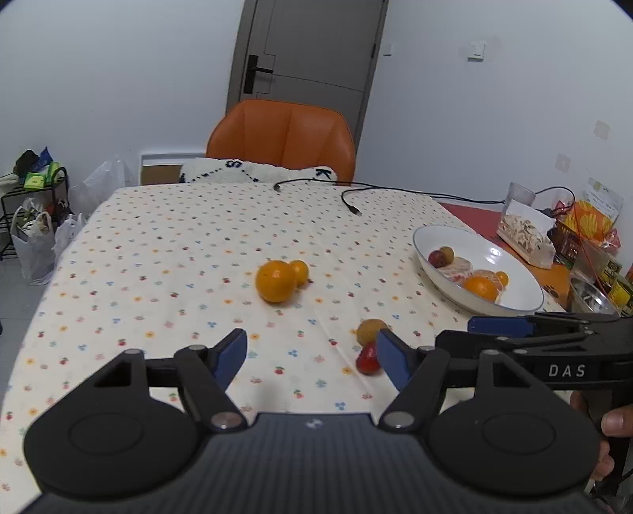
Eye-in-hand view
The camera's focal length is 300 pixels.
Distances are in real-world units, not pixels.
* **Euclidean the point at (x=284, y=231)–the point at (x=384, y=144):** 143 cm
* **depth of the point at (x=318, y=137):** 90 cm
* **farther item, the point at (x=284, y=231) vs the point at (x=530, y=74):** The point at (x=530, y=74)
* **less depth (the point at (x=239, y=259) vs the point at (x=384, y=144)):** The point at (x=239, y=259)
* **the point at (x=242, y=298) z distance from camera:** 27 cm
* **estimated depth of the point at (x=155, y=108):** 130 cm
